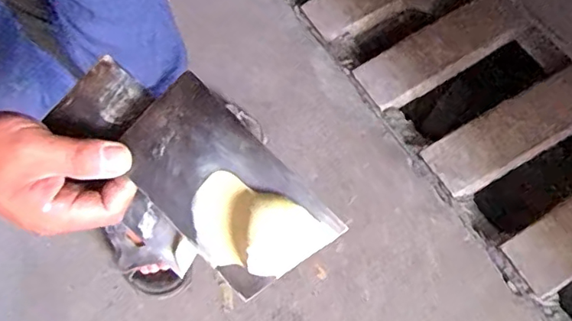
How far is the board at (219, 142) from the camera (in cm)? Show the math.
Edge pixels: (177, 79), (335, 240)
Physical size ≈ 13.3 cm
Size in the image = √((335 − 177)² + (240 − 79)²) = 226 px
Focal length ≈ 550 px
Distance from the camera = focal length × physical size / size in the image = 550 × 13.3 / 226 = 32.4 cm
